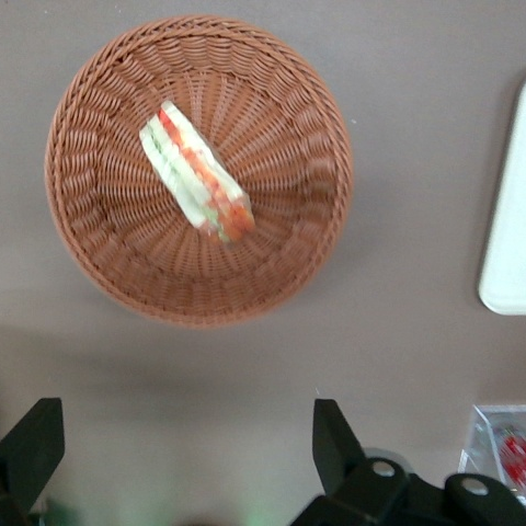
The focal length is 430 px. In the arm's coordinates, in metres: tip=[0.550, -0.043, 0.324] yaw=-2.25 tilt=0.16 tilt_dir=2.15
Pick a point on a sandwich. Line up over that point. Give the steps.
Sandwich: pixel (194, 186)
Spot straight below the gripper: (225, 223)
Offset right in the image ≈ -0.020 m
Offset up in the image ≈ 0.056 m
Image right, in the arm's axes = (cos(yaw), sin(yaw)) = (cos(-2.25), sin(-2.25)) = (-0.628, -0.778)
Image up, in the arm's axes = (-sin(yaw), cos(yaw)) = (0.778, -0.628)
Move = offset right × image right + offset up × image up = -0.020 × (-0.628, -0.778) + 0.056 × (0.778, -0.628) = (0.056, -0.020) m
Goal = tip + move = (0.550, -0.043) + (0.056, -0.020) = (0.606, -0.063) m
Distance to move = √(0.056² + (-0.020)²) = 0.059 m
Lined up already (within 0.02 m)? 0.059 ≥ 0.02, so no
